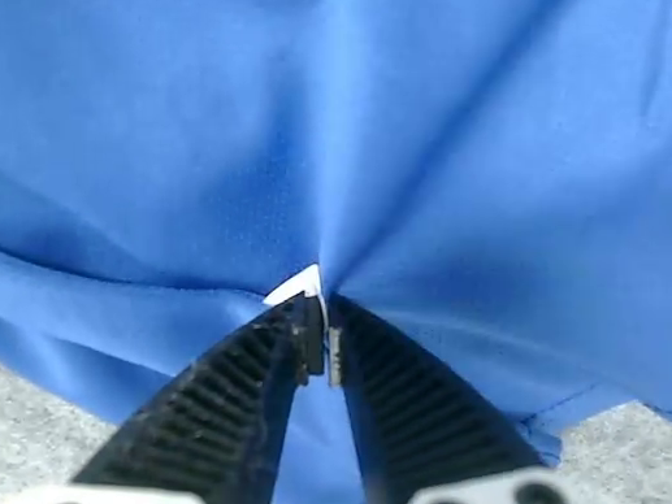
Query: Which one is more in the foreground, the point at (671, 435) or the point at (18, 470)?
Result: The nearer one is the point at (671, 435).
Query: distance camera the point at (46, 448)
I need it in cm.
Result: 20.0 cm, roughly.
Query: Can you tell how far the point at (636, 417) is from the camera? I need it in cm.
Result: Around 16.0 cm.
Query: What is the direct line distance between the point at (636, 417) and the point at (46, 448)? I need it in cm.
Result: Straight line: 18.1 cm.
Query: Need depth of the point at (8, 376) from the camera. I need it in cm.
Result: That's 18.3 cm.
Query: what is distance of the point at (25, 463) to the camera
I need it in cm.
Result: About 20.5 cm from the camera.
